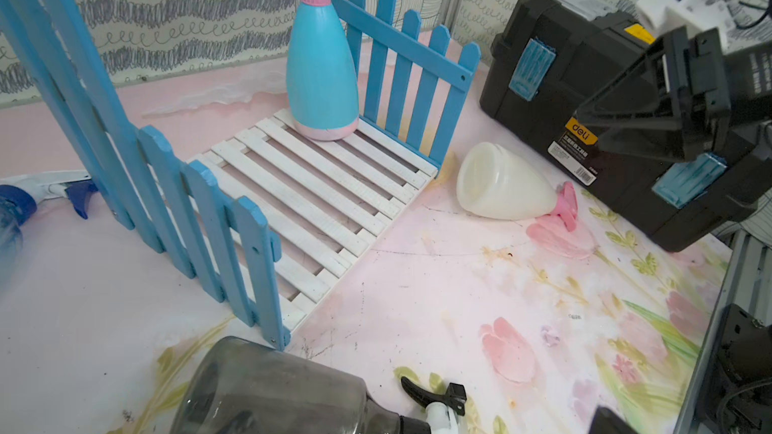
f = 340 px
Q1. Moving rightward in the image from the light-blue bottle located at [321, 74], is the gripper heading toward or away from the blue trigger located at [79, 191]?
A1. away from

Q2. For someone standing across from the camera and looking straight back at it, is the light-blue bottle located at [321, 74] to the left or right of the blue trigger located at [79, 191]?
A2. left

